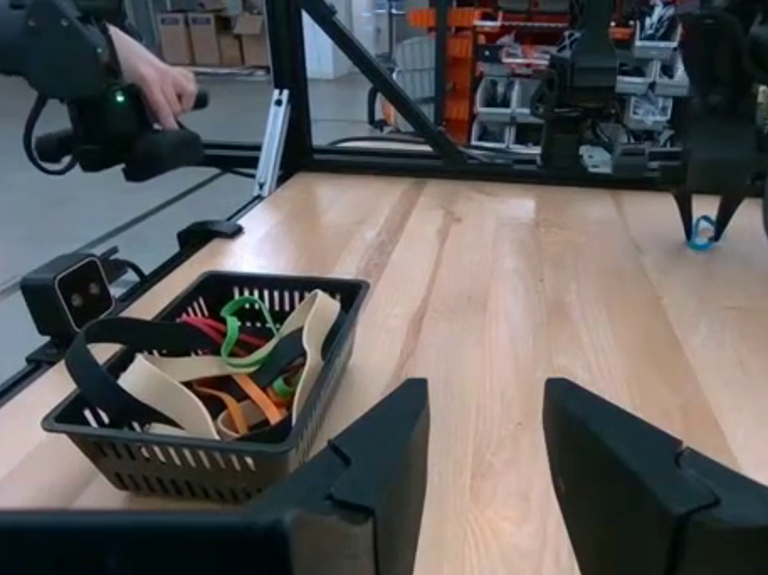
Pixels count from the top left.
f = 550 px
The small black slotted plastic bin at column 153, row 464 is positioned to the gripper's left.
The axial distance from the jaws to the small black slotted plastic bin is 0.11 m.
The gripper, to aim squarely at the small black slotted plastic bin, must move in the image down.
